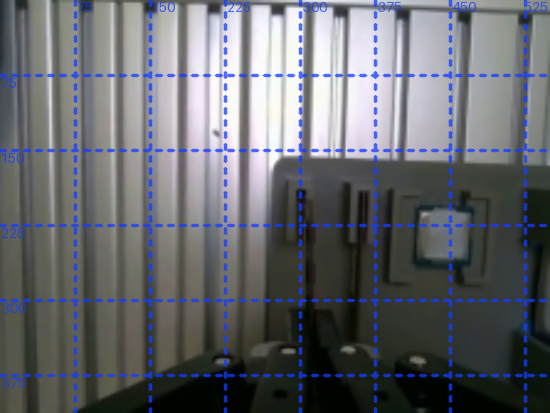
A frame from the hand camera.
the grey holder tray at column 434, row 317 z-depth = 26 cm
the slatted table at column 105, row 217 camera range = 26 cm
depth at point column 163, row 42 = 25 cm
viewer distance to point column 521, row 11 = 25 cm
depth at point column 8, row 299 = 26 cm
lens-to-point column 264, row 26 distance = 25 cm
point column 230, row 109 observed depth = 25 cm
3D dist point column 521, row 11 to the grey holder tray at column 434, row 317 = 20 cm
